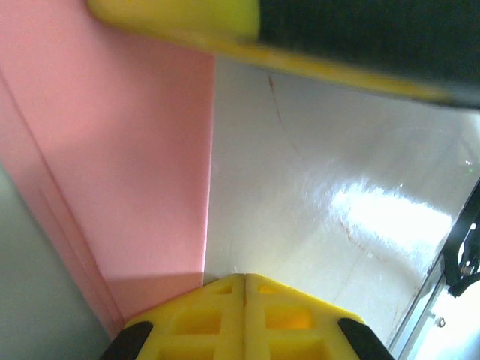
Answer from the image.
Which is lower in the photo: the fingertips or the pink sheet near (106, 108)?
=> the fingertips
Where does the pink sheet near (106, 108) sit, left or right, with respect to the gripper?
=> left
